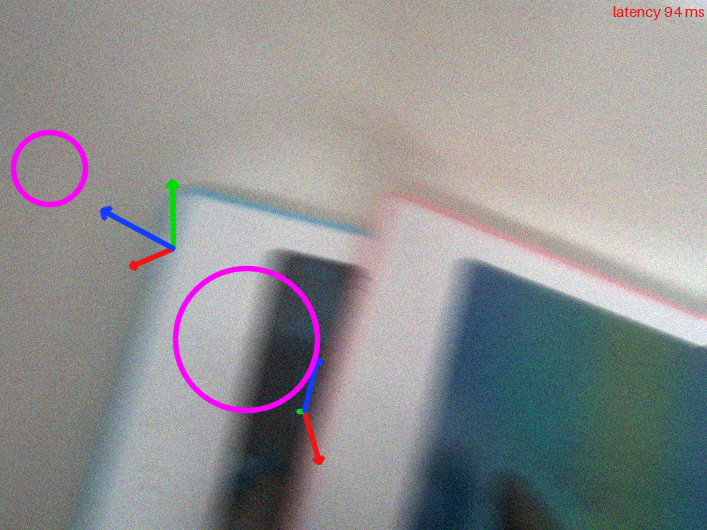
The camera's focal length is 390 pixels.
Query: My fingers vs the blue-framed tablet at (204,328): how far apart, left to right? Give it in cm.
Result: Left by 4.7 cm.
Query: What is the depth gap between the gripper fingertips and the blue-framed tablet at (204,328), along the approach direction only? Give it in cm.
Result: Approx. 1.9 cm.
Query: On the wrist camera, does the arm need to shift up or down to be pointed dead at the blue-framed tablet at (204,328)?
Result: Up.
